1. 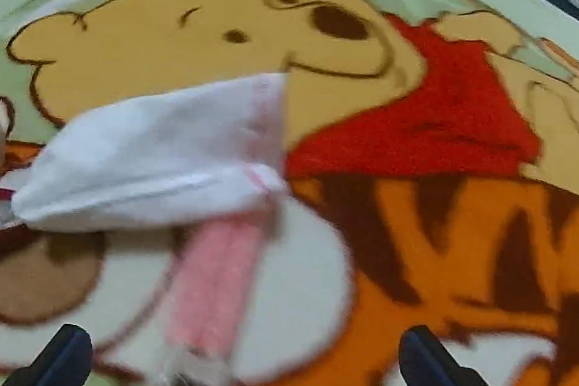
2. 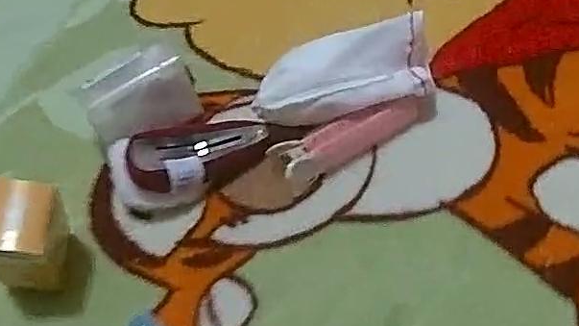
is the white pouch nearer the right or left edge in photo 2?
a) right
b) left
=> a
